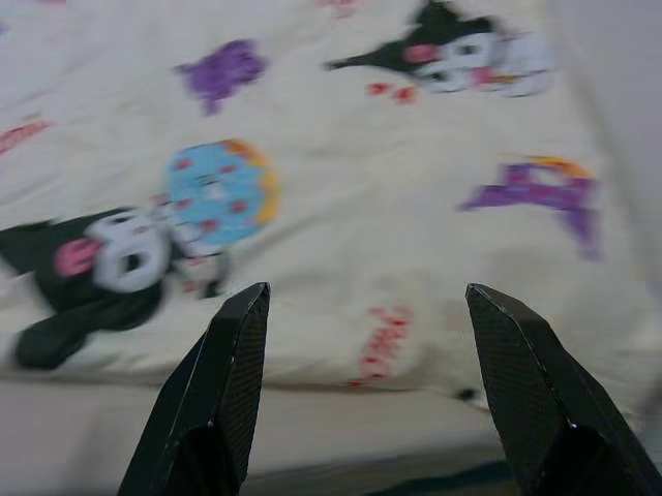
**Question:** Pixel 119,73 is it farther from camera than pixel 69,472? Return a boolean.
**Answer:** true

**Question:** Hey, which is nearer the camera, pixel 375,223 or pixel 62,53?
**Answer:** pixel 375,223

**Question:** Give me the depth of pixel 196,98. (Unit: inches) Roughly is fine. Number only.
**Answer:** 20

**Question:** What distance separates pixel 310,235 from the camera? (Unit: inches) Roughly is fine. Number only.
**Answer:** 16

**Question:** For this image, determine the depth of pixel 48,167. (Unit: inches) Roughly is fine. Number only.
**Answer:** 18

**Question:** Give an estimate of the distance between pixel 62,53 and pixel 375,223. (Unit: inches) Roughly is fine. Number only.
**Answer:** 19

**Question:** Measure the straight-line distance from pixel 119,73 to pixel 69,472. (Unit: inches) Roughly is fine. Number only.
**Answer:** 18

